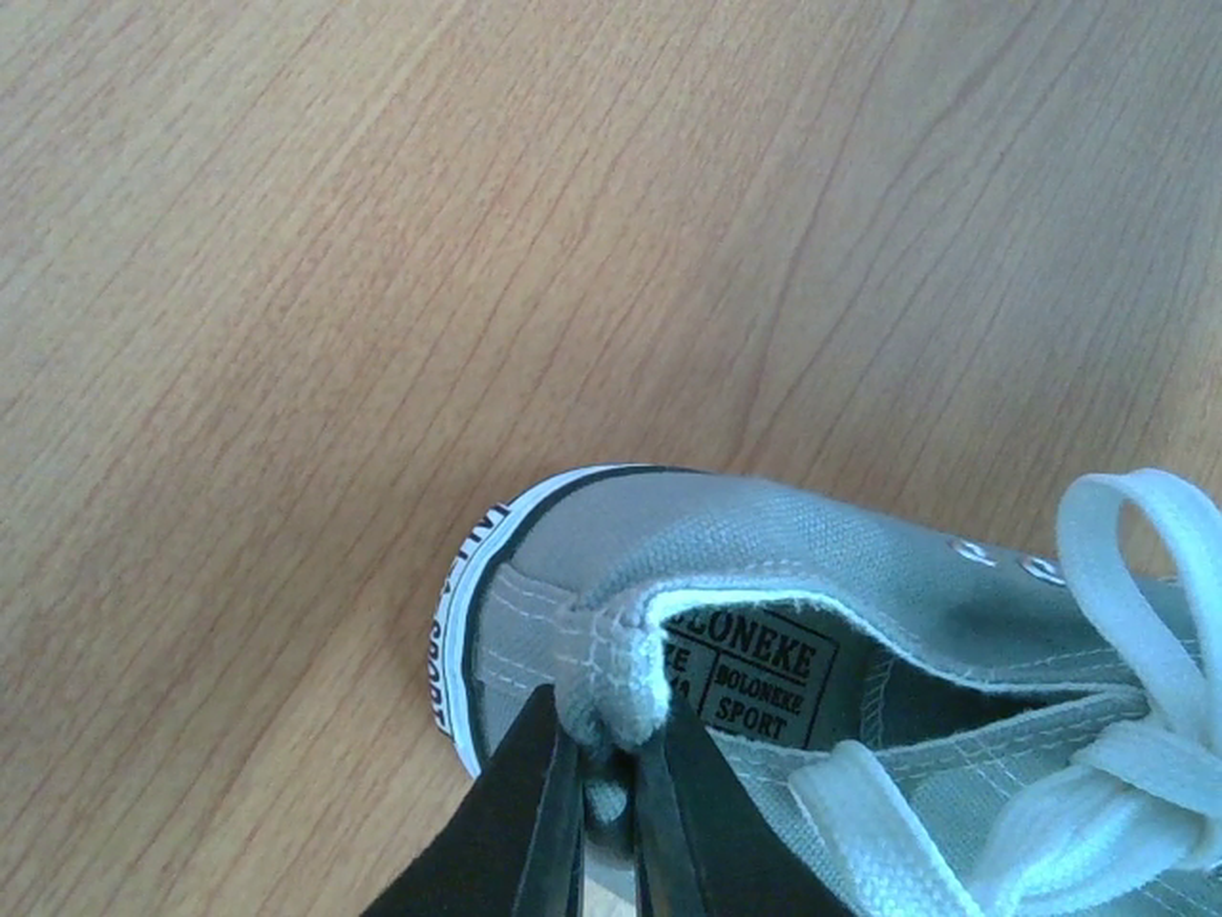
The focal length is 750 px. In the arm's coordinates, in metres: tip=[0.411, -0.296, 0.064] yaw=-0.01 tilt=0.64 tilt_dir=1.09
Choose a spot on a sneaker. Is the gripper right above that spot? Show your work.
Sneaker: at (1058, 740)
Where the gripper would land: (609, 731)
Offset right in the picture ≈ 0.068 m
Offset up in the picture ≈ -0.004 m
Picture right, in the arm's axes = (cos(yaw), sin(yaw)) = (cos(-0.01), sin(-0.01)) = (1.000, -0.010)
Picture up, in the arm's axes = (-sin(yaw), cos(yaw)) = (0.010, 1.000)
Move = offset right × picture right + offset up × picture up = 0.068 × (1.000, -0.010) + (-0.004) × (0.010, 1.000) = (0.068, -0.005) m
Goal = tip + move = (0.411, -0.296) + (0.068, -0.005) = (0.479, -0.301) m
Distance to move = √(0.068² + (-0.005)²) = 0.068 m
Lined up (within 0.02 m)? 0.068 ≥ 0.02, so no
